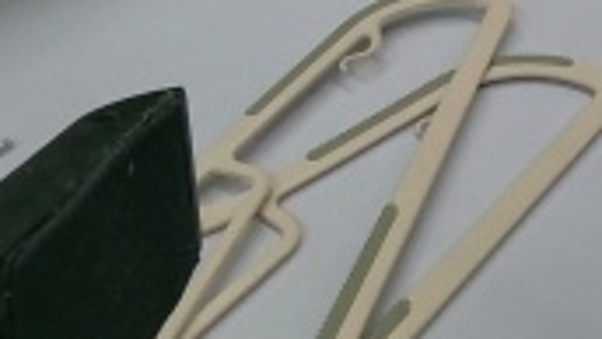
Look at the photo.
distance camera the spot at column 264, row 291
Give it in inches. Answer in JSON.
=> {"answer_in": 10.7}
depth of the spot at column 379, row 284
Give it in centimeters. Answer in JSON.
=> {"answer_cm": 25.7}
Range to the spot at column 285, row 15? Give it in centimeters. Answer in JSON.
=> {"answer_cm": 38.0}
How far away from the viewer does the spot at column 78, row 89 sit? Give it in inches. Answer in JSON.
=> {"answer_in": 14.6}
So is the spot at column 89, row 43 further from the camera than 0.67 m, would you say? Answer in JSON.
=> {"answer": false}
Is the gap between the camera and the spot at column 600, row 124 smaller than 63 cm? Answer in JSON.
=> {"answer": true}
